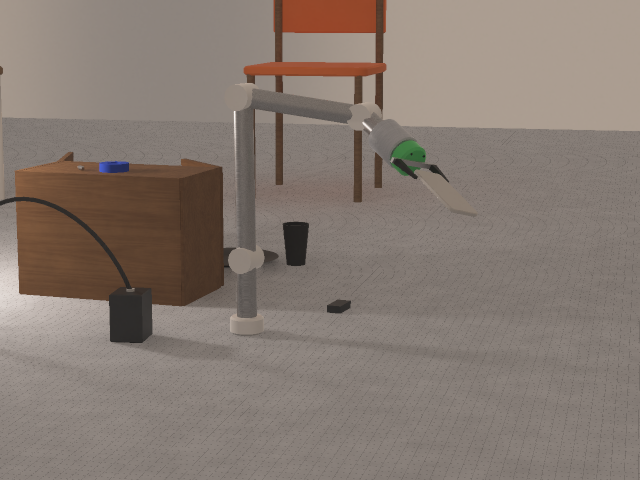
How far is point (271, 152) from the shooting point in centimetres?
626.3

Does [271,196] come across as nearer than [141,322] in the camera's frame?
No

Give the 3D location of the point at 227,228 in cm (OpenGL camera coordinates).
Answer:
(-28.1, 3.5, -414.0)

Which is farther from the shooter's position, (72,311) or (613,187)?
(613,187)

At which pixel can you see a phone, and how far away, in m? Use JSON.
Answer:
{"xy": [445, 193], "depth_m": 2.551}

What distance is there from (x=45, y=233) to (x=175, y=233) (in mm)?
329

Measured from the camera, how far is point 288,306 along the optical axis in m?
3.07

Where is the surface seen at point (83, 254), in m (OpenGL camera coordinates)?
(-0.543, -0.033, -3.129)

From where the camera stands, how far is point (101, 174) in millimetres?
3089

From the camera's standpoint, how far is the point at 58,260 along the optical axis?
315.2 centimetres

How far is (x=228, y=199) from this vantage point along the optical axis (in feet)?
15.60

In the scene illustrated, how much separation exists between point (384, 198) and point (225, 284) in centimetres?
156.1

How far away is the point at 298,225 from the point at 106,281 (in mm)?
647

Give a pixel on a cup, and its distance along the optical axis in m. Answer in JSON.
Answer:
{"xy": [295, 242], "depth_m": 3.531}

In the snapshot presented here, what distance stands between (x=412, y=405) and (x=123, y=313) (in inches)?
27.68

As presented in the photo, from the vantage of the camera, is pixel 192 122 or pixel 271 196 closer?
pixel 271 196

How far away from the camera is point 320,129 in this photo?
291.98 inches

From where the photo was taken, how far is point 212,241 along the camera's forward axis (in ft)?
10.53

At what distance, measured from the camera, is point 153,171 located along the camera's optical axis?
123.82 inches
